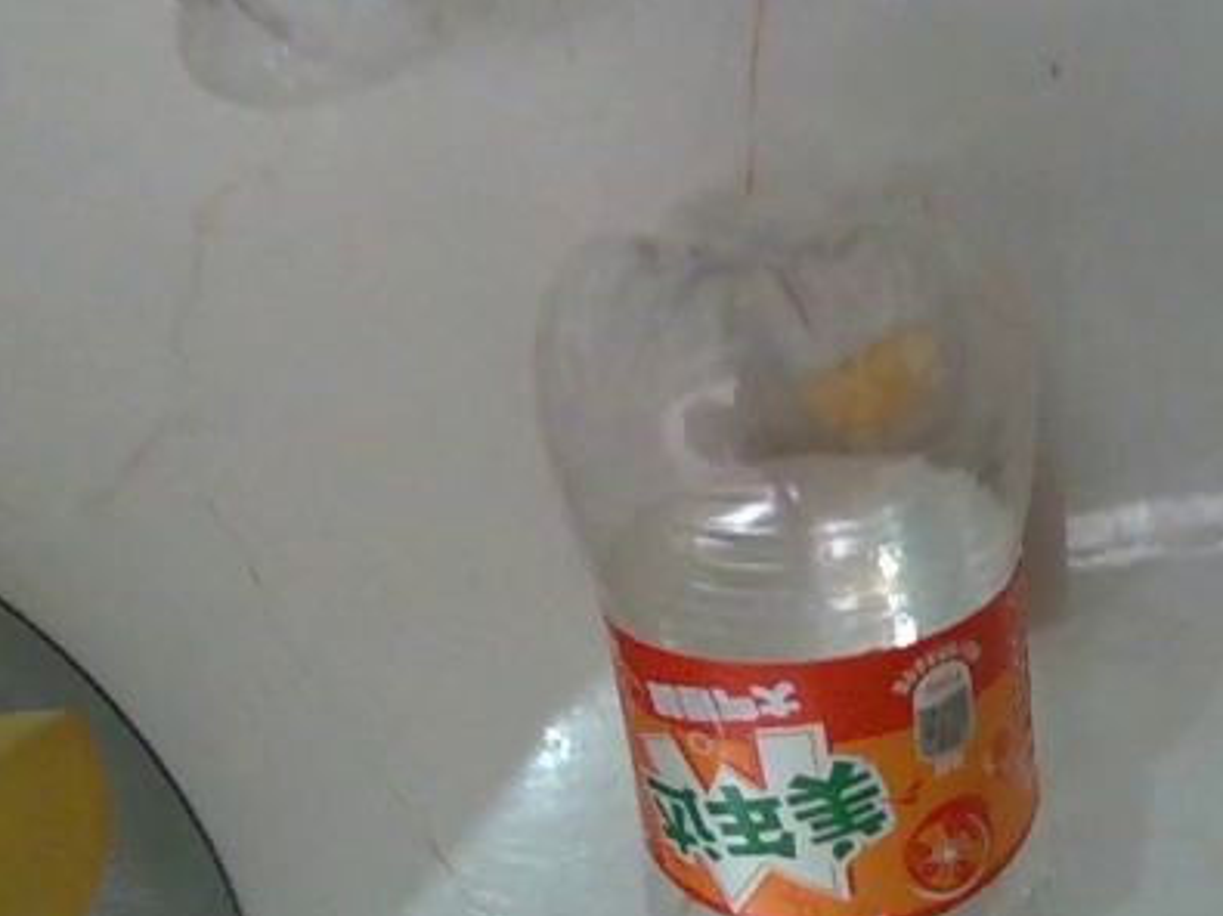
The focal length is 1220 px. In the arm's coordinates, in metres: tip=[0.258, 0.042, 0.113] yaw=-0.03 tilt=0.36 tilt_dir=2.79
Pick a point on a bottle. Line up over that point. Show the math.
Bottle: pixel (791, 388)
Where the gripper would land: (848, 482)
Offset right in the picture: about -0.008 m
Offset up in the picture: about 0.010 m
Picture right, in the arm's axes = (cos(yaw), sin(yaw)) = (cos(-0.03), sin(-0.03)) = (1.000, -0.030)
Picture up, in the arm's axes = (-sin(yaw), cos(yaw)) = (0.030, 1.000)
Move = offset right * picture right + offset up * picture up = -0.008 * (1.000, -0.030) + 0.010 * (0.030, 1.000) = (-0.008, 0.010) m
New position = tip + move = (0.258, 0.042) + (-0.008, 0.010) = (0.250, 0.052) m
Length of the move = sqrt((-0.008)^2 + 0.010^2) = 0.013 m
Lined up to begin with (within 0.02 m)? 0.013 < 0.02, so yes
